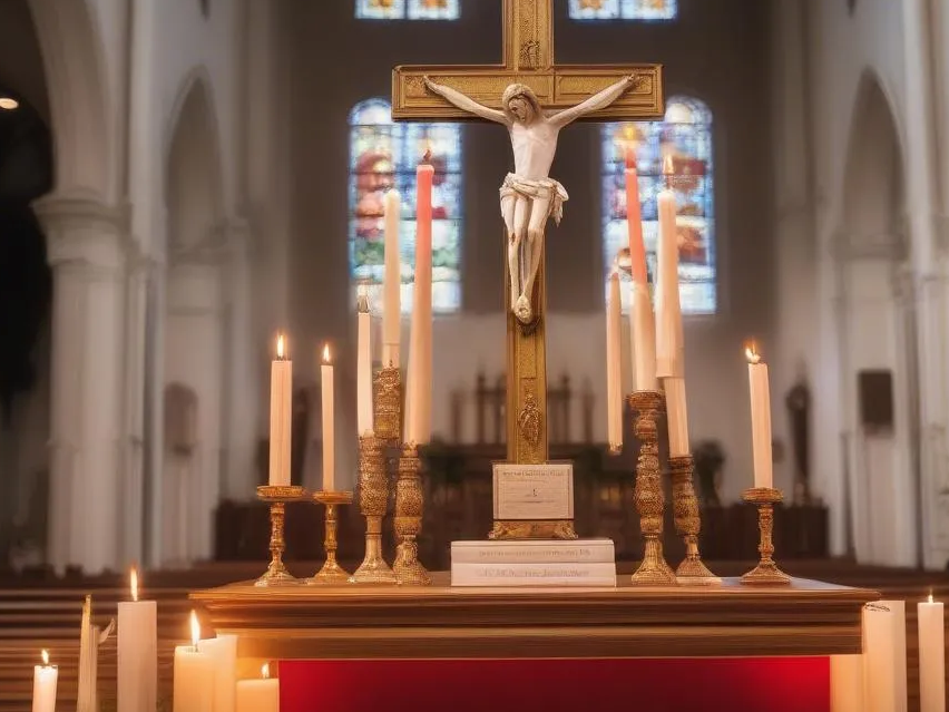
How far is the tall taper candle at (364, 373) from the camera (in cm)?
269.5
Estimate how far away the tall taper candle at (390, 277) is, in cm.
262.9
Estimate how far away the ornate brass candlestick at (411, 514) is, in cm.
247.7
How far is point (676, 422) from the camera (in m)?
2.436
